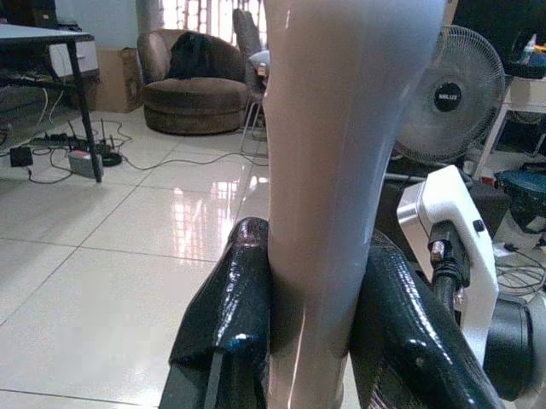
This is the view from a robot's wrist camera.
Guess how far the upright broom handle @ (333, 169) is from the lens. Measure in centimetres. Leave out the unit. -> 5.5
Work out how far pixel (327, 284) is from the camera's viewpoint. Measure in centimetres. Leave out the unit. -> 6.5
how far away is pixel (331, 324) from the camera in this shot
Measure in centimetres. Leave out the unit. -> 7.2
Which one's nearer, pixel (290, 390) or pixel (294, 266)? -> pixel (294, 266)
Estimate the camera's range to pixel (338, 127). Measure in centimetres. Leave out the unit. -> 5.4
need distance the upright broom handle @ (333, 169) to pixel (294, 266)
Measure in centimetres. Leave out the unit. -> 2.0
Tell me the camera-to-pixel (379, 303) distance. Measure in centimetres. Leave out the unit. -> 6.3
